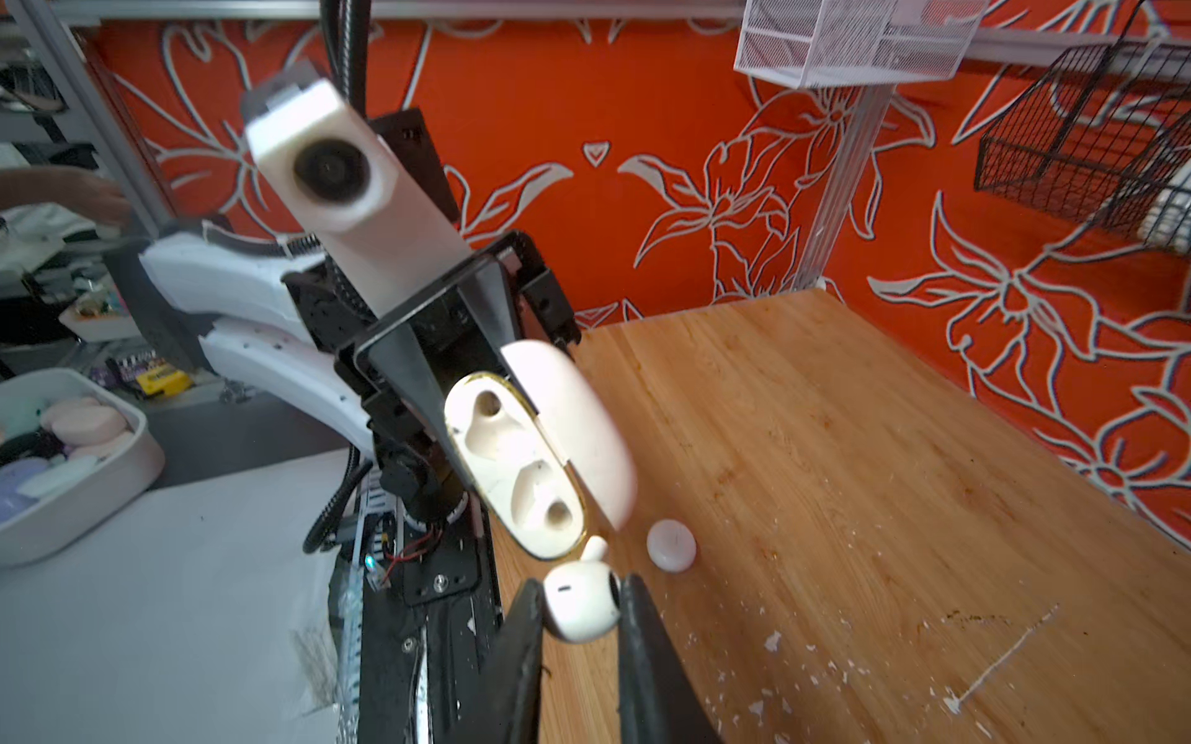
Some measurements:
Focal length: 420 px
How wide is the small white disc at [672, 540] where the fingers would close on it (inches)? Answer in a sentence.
Edge to edge, the small white disc at [672, 540] spans 1.9 in.
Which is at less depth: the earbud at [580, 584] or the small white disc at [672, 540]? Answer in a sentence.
Between the earbud at [580, 584] and the small white disc at [672, 540], the one that comes first in depth is the earbud.
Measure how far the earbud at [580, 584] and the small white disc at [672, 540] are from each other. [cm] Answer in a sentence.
distance from the earbud at [580, 584] to the small white disc at [672, 540] is roughly 37.0 cm
